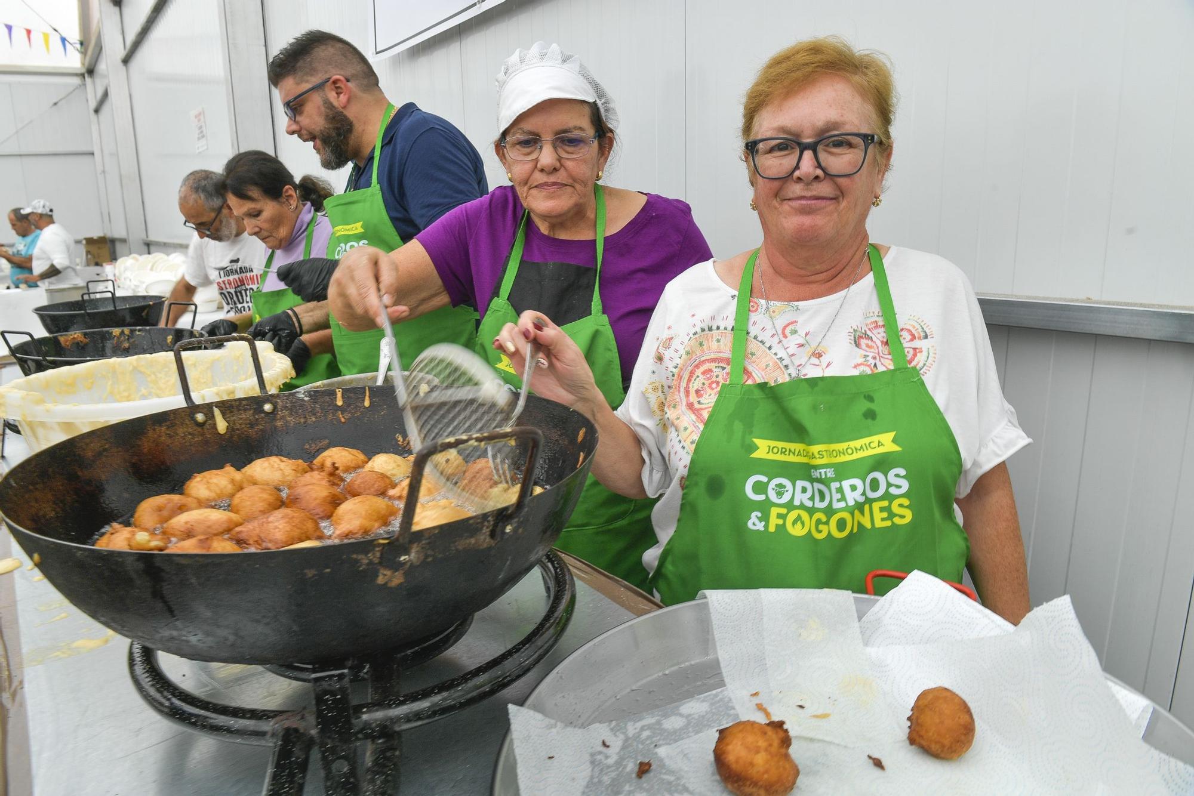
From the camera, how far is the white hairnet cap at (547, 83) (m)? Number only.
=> 1.155
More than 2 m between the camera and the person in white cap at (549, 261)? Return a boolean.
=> false
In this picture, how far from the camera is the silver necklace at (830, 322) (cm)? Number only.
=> 100.7
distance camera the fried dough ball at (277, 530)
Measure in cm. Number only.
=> 75.2
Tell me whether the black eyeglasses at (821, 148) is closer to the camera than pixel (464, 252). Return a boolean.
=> true
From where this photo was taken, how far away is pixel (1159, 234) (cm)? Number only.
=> 101.1
